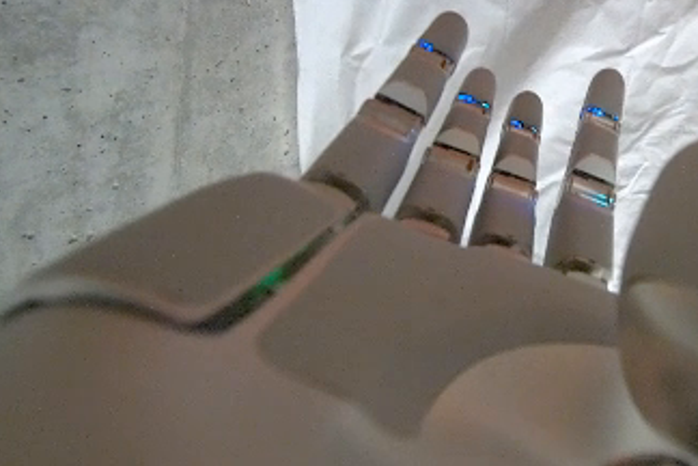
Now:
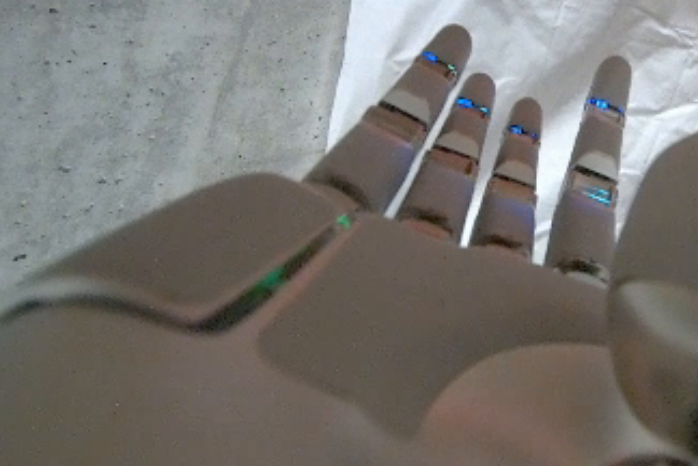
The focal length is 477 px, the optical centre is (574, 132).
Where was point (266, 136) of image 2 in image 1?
[234, 162]
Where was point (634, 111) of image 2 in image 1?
[602, 55]
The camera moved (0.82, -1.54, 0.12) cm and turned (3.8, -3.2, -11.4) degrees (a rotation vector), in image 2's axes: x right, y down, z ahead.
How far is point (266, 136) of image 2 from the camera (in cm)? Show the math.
Match in image 1: (234, 162)
Lens distortion: small
Corrected for the turn = (234, 162) rotated by (-3.8, 3.2, 11.4) degrees = (270, 129)
Parallax in y = 129 − 136 = -7 px, too small to triangulate
Depth ≈ 74.3 cm
